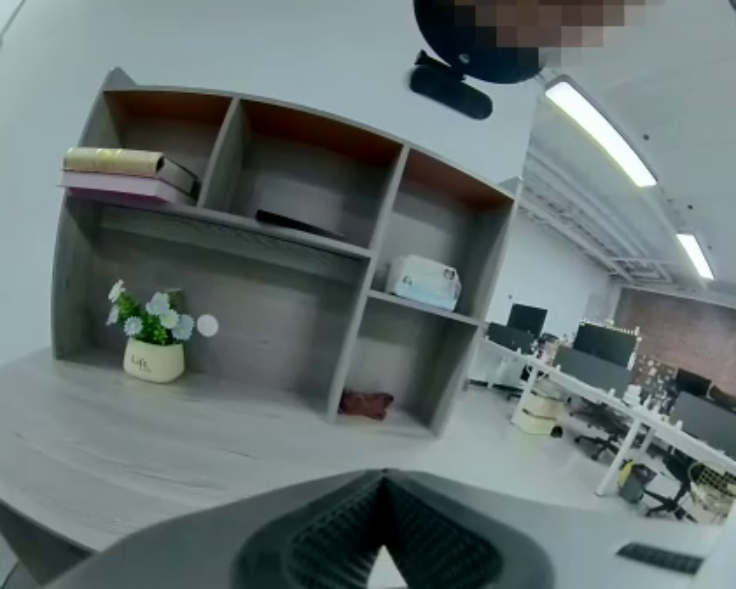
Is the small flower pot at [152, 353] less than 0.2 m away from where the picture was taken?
No.
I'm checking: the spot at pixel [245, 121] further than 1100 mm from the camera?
No.
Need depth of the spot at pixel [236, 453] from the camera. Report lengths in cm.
31.0
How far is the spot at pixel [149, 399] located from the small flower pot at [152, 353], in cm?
9.0
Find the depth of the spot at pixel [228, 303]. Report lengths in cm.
52.2
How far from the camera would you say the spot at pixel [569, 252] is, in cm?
367.1
